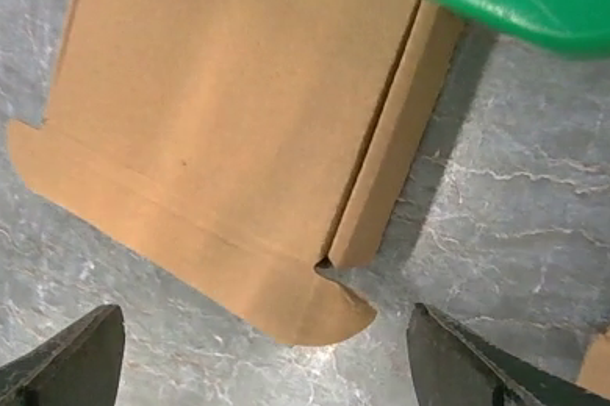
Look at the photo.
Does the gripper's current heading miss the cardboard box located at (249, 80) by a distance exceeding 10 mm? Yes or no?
yes

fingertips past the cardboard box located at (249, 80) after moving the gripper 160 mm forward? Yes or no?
yes

